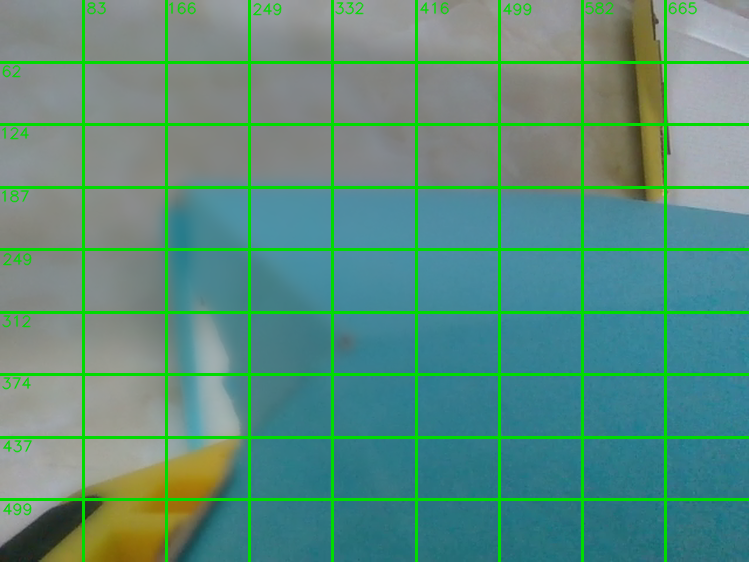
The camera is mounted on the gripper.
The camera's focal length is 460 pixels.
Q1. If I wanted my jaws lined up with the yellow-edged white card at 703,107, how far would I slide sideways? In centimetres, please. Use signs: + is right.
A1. 23.9

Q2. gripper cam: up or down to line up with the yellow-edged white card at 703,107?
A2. up

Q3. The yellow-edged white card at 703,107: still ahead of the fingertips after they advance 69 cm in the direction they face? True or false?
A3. false

